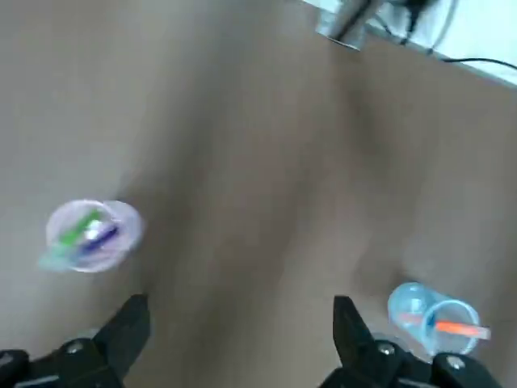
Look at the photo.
For alignment with the pink cup seen at (91, 234), the direction of travel is left.
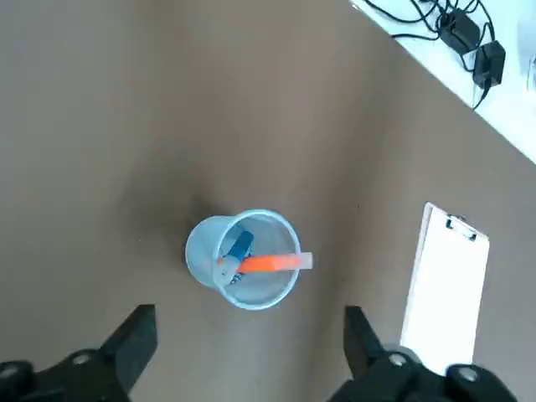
For alignment with the blue cup seen at (202, 251), the direction of travel is left.
